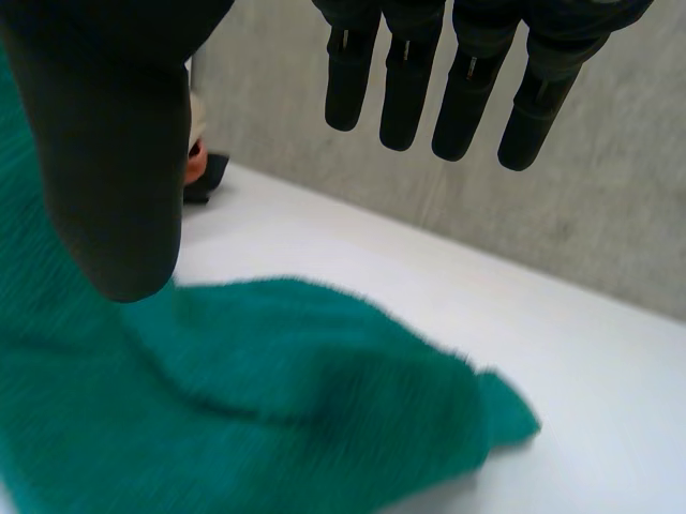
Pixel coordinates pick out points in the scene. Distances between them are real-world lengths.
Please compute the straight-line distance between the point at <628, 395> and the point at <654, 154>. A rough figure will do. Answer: 34 cm.
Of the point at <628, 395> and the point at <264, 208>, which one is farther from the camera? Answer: The point at <264, 208>.
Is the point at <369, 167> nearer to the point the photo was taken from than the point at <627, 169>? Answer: No.
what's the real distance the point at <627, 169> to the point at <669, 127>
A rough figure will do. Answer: 6 cm.
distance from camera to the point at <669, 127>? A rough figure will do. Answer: 52 cm.
